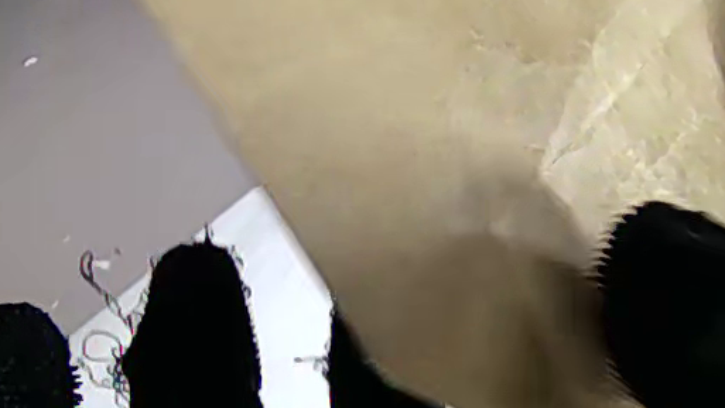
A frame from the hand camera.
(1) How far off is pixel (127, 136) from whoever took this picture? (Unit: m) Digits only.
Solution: 0.339
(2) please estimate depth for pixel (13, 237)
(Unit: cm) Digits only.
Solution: 32.2
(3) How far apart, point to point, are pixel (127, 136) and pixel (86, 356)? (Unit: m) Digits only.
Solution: 0.221
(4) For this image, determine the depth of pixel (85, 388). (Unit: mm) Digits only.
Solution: 496
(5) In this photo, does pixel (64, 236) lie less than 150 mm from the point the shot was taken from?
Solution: No
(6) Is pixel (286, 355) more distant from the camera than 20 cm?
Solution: Yes
